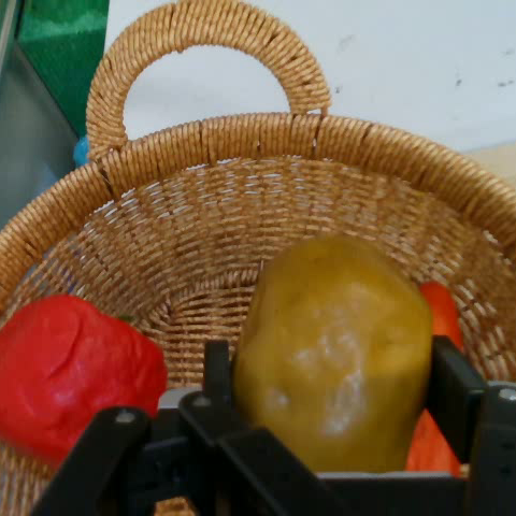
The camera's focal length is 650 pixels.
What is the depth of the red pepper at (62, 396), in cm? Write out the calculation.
Actual size ≈ 6.1 cm
Opposite edges: (31, 456), (106, 315)
Size in pixels = sqrt((106 - 31)^2 + (456 - 315)^2) = 160 px
Distance from the camera = focal length * actual size / size in pixels = 650 * 6.1 / 160 = 24.8 cm
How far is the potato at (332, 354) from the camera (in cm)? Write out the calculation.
Actual size ≈ 4.7 cm
Opposite edges: (240, 339), (429, 370)
Size in pixels = sqrt((429 - 240)^2 + (370 - 339)^2) = 192 px
Distance from the camera = focal length * actual size / size in pixels = 650 * 4.7 / 192 = 15.9 cm
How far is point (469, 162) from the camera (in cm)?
24.9
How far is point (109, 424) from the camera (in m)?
0.128
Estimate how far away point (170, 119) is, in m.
0.423
